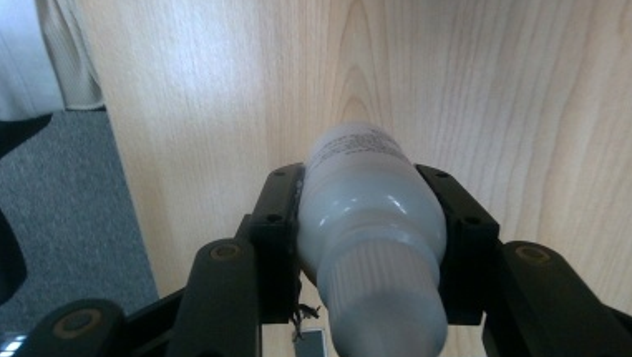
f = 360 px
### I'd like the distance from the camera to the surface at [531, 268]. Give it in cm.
The depth is 6.6 cm.

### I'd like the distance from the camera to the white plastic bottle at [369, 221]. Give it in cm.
The depth is 6.8 cm.

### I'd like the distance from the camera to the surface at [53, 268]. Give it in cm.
The depth is 96.6 cm.

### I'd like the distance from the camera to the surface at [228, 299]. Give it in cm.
The depth is 6.0 cm.

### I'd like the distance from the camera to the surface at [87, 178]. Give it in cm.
The depth is 85.2 cm.

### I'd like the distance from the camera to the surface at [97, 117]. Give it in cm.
The depth is 78.5 cm.

